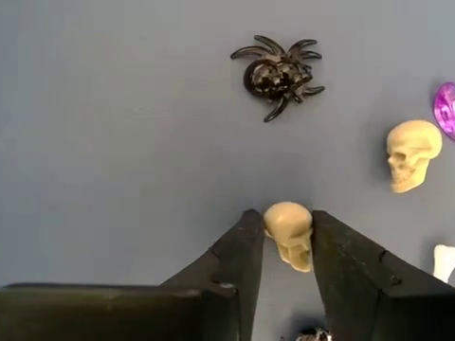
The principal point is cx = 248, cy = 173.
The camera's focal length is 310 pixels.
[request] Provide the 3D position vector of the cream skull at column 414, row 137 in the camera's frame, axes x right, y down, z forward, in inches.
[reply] 2.1, -0.5, 3.9
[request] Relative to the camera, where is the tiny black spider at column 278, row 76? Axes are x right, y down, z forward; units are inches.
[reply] 0.4, -1.3, 4.0
